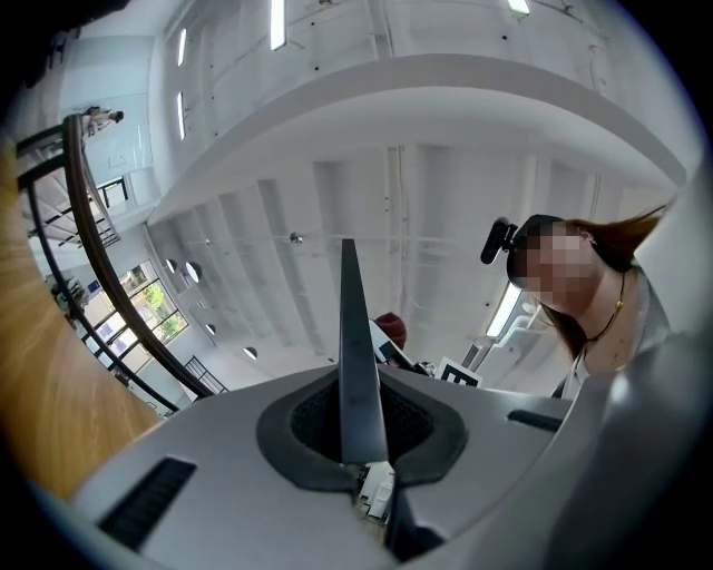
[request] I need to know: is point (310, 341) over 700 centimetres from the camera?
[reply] no
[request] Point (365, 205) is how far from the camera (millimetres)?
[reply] 2452 millimetres
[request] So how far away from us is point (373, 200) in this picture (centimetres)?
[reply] 236.6 centimetres
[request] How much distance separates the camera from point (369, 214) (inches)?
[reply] 98.7 inches
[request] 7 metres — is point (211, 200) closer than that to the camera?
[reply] yes
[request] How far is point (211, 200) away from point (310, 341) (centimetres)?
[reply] 487.9 centimetres
